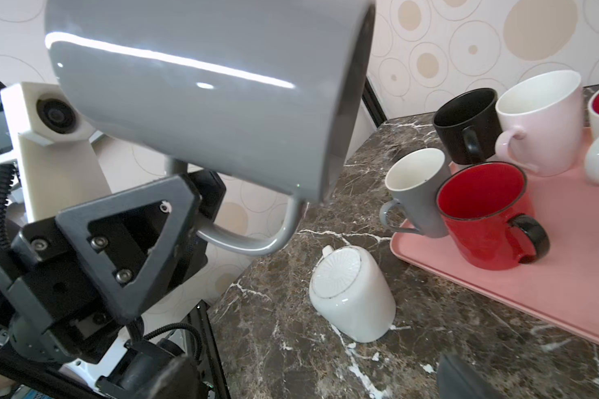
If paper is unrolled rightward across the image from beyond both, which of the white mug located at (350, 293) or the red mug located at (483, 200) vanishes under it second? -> the red mug
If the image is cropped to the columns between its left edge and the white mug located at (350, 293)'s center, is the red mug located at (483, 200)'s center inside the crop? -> no
